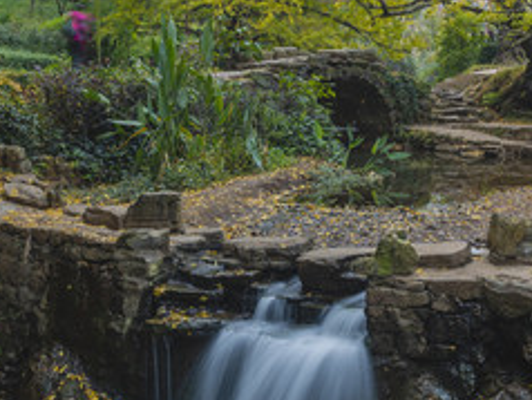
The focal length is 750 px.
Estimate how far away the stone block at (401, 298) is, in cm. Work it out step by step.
Edge pixels: (366, 297), (429, 296)
True size ~ 39.9 cm
Apparent size = sqrt((429 - 366)**2 + (297 - 296)**2) = 63 px
Distance = focal length * true size / apparent size = 750 * 39.9 / 63 = 475.0 cm
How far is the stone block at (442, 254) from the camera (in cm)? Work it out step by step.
Edge pixels: (417, 256), (471, 253)
True size ~ 36.2 cm
Apparent size = sqrt((471 - 417)**2 + (256 - 253)**2) = 54 px
Distance = focal length * true size / apparent size = 750 * 36.2 / 54 = 502.8 cm
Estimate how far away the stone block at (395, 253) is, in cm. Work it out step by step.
Edge pixels: (373, 256), (418, 256)
True size ~ 28.9 cm
Apparent size = 418 - 373 = 45 px
Distance = focal length * true size / apparent size = 750 * 28.9 / 45 = 481.7 cm
